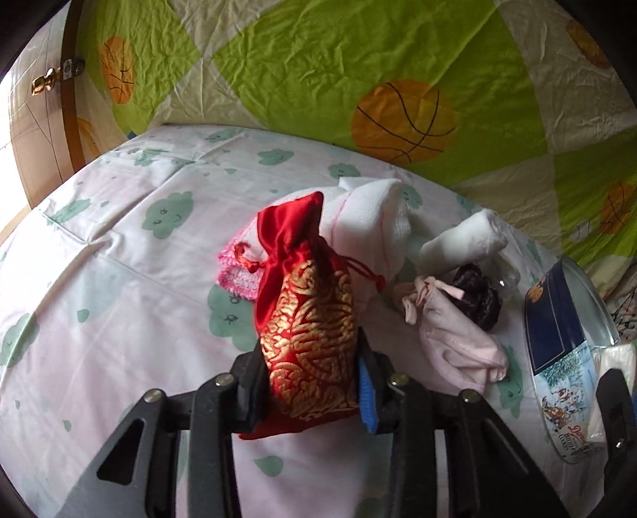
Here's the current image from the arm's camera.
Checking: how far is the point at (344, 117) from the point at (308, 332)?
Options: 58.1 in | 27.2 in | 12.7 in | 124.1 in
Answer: 12.7 in
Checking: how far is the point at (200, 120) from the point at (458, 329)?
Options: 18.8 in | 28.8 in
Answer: 18.8 in
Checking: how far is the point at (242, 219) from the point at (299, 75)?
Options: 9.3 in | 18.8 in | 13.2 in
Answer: 9.3 in
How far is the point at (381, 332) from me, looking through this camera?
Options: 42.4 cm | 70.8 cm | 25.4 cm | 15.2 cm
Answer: 15.2 cm
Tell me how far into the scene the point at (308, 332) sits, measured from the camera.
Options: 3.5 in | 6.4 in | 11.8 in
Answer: 3.5 in
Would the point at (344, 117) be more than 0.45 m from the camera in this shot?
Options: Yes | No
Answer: No
